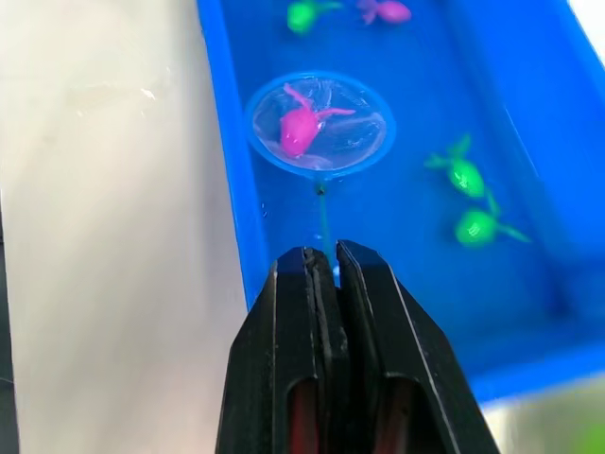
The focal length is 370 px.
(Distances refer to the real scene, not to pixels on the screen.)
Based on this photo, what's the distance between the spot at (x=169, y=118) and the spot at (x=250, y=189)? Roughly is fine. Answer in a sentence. My estimate is 0.12 m.
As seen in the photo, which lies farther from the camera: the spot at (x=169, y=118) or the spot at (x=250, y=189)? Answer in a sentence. I'd go with the spot at (x=169, y=118).
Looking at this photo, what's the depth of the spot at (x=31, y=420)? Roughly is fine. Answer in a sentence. It's 0.17 m away.
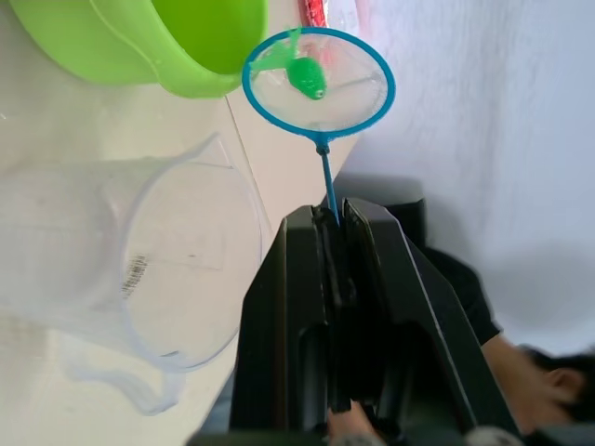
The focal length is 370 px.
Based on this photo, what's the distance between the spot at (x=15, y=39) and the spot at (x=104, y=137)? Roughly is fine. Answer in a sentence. My estimate is 0.07 m.
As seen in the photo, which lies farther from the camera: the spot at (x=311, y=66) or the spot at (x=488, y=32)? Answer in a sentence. I'd go with the spot at (x=488, y=32).
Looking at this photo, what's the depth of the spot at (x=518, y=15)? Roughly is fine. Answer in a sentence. It's 0.59 m away.
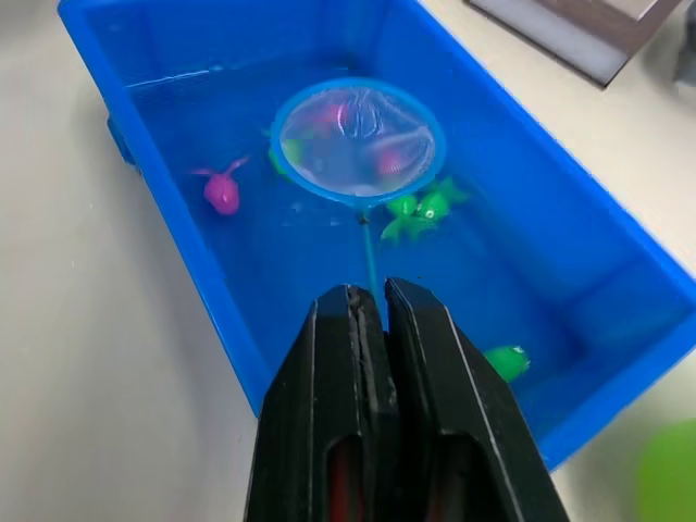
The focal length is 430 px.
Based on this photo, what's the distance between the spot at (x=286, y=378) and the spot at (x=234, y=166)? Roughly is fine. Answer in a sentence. My estimate is 0.19 m.
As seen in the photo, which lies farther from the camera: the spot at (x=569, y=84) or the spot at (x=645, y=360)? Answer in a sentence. I'd go with the spot at (x=569, y=84).
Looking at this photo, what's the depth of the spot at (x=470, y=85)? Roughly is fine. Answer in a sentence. It's 0.23 m away.
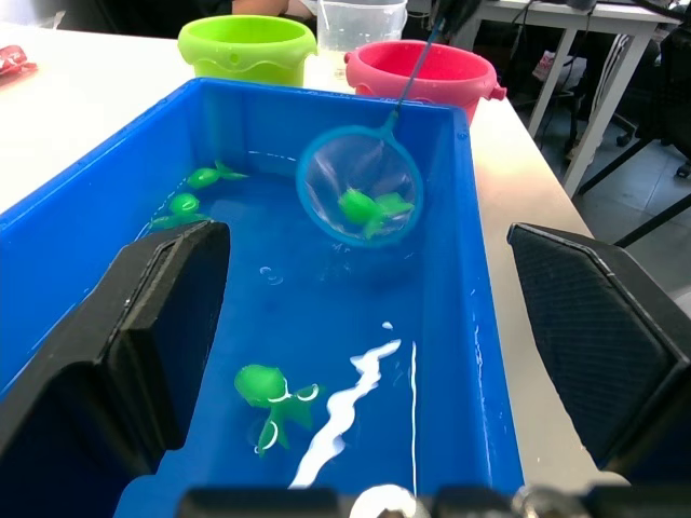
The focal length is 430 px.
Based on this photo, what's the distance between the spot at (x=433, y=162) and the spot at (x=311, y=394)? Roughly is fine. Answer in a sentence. My estimate is 0.17 m.
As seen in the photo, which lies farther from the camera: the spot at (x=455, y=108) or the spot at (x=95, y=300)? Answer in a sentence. I'd go with the spot at (x=455, y=108).
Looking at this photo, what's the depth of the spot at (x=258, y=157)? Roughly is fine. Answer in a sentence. It's 0.32 m away.
